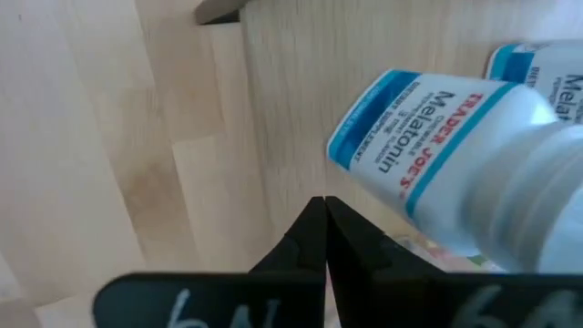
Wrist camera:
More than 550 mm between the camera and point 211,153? No.
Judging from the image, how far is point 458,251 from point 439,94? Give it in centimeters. Somewhere around 4.8 cm.
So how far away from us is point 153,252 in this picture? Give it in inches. I'd say 10.9 in.
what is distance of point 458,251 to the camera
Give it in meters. 0.084 m, roughly.
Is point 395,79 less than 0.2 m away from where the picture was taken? Yes.
